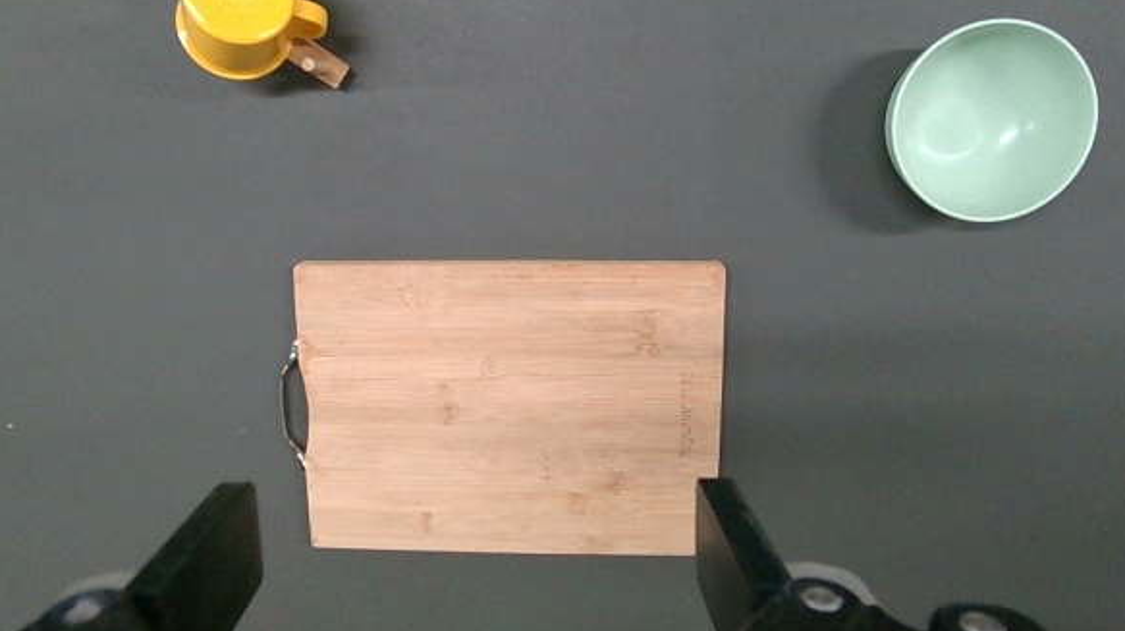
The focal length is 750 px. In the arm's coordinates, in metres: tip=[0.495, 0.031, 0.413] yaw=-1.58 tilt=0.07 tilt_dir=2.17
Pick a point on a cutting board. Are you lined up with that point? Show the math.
Cutting board: pixel (502, 406)
Spot straight below the gripper: (546, 256)
Error right in the picture: about -0.036 m
Error up in the picture: about -0.117 m
Picture right, in the arm's axes = (cos(yaw), sin(yaw)) = (cos(-1.58), sin(-1.58)) = (-0.009, -1.000)
Picture up, in the arm's axes = (-sin(yaw), cos(yaw)) = (1.000, -0.009)
Move = error right * picture right + error up * picture up = -0.036 * (-0.009, -1.000) + (-0.117) * (1.000, -0.009) = (-0.117, 0.037) m
New position = tip + move = (0.495, 0.031) + (-0.117, 0.037) = (0.378, 0.068) m
Length of the move = sqrt((-0.117)^2 + 0.037^2) = 0.123 m
Lined up (within 0.02 m)? 0.123 >= 0.02, so no
